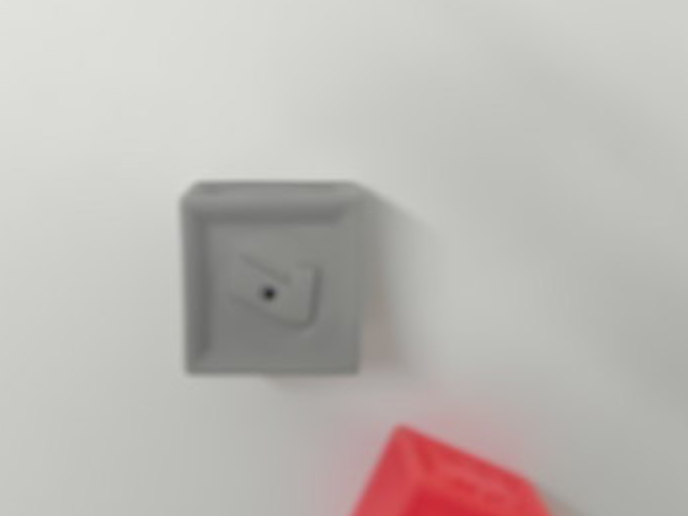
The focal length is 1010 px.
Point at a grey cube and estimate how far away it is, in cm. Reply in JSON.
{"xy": [273, 247], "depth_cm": 30.4}
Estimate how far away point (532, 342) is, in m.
0.366
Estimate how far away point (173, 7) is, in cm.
33.5
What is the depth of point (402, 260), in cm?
35.8
